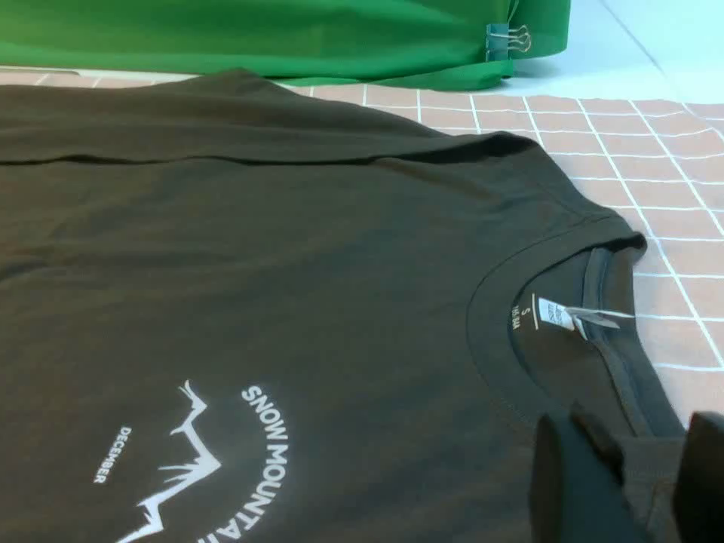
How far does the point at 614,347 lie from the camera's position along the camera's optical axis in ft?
1.11

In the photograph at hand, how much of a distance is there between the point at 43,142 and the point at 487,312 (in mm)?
352

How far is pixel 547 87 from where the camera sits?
643mm

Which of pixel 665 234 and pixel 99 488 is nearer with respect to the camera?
pixel 99 488

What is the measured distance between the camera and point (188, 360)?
333mm

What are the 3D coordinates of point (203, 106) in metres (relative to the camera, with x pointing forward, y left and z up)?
(0.549, 0.125, 0.130)

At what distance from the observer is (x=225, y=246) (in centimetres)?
41.3

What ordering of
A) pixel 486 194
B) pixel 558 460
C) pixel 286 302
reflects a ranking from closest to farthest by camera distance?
pixel 558 460, pixel 286 302, pixel 486 194

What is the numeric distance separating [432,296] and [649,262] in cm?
14.1

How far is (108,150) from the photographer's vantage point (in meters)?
0.50

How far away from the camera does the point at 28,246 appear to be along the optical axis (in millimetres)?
402

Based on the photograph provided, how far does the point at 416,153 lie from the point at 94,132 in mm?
239

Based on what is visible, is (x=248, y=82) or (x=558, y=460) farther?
(x=248, y=82)

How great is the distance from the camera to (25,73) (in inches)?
24.93

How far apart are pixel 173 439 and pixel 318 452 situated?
0.205 ft

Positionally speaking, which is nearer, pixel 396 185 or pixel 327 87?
pixel 396 185

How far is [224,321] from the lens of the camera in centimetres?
35.6

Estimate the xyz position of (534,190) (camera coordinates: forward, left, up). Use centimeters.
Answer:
(47.4, -12.0, 5.6)

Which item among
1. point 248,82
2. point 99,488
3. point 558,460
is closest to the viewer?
point 558,460

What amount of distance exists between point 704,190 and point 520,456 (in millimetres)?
298

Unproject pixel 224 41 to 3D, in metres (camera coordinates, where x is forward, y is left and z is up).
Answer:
(0.638, 0.126, 0.211)

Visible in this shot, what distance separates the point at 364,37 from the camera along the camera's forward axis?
2.052ft

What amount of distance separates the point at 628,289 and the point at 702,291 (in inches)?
1.84
